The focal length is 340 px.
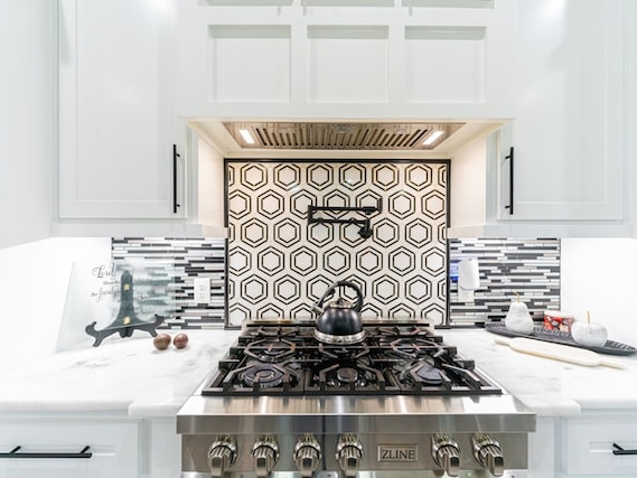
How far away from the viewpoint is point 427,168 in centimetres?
163

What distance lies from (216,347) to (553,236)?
135 cm

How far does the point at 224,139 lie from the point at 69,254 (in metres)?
0.79

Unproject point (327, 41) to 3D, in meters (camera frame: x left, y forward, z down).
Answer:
(-0.03, 1.10, -0.63)

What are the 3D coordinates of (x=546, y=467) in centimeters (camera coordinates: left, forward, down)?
(-63, 94, 63)

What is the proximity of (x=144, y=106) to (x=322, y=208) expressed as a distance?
0.81m

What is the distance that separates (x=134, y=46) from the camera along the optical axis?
1.20 m

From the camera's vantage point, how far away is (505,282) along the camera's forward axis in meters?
1.64

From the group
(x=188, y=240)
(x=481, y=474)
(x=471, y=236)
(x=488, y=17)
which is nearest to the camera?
(x=481, y=474)

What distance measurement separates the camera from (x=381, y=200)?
162 centimetres

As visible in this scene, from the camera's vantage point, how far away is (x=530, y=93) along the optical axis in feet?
4.00

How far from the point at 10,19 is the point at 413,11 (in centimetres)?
130

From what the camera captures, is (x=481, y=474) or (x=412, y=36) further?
(x=412, y=36)

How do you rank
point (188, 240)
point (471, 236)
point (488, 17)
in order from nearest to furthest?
point (488, 17), point (471, 236), point (188, 240)

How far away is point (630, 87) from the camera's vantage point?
1229mm

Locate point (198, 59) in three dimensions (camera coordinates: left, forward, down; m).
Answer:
(0.37, 1.06, -0.55)

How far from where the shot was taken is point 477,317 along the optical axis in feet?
5.38

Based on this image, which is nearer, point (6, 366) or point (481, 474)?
point (481, 474)

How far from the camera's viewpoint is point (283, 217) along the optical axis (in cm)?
162

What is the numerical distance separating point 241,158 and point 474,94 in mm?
1000

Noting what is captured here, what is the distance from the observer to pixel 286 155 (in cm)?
161

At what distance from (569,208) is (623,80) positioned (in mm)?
494

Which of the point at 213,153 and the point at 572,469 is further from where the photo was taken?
the point at 213,153
